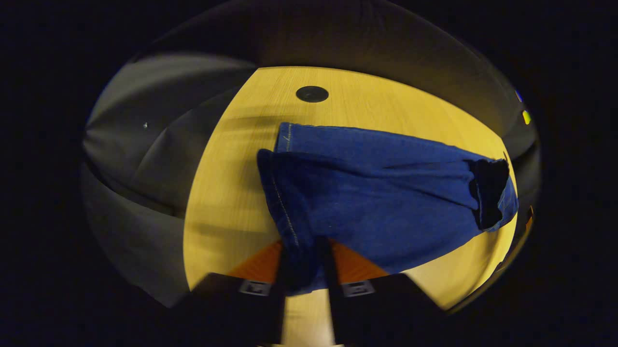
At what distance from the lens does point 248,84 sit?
0.761 feet

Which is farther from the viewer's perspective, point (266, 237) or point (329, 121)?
point (329, 121)

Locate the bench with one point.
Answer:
(231, 193)

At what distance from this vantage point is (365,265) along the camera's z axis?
0.280 feet

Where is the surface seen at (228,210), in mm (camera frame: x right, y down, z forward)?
(-90, 41, 151)

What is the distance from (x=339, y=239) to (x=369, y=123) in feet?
0.596

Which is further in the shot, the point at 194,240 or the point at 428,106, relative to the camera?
the point at 428,106

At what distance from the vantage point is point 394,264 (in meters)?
0.120

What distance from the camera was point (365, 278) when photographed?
0.069 metres

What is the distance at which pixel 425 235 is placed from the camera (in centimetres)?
13.4

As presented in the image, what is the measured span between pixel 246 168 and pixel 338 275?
0.506 ft

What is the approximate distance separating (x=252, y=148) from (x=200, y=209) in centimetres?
11.1

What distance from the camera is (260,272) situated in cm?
7.8

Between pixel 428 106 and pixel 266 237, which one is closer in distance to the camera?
pixel 266 237

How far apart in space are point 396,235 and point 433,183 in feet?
0.327

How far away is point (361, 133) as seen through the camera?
0.570ft

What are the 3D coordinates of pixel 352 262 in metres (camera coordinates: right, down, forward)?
(0.031, 0.069, 0.092)

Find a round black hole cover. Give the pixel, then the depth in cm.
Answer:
[312, 93], 21.9 cm

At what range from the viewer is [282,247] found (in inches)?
4.63
